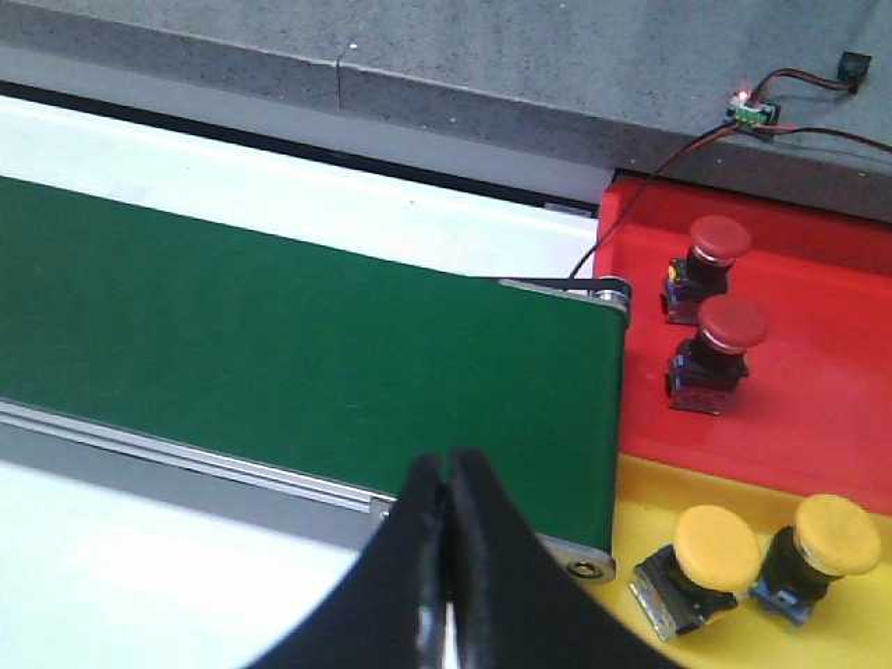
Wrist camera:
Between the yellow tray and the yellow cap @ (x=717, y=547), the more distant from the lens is the yellow tray.
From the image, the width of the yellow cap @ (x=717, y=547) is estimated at 3.6 centimetres.
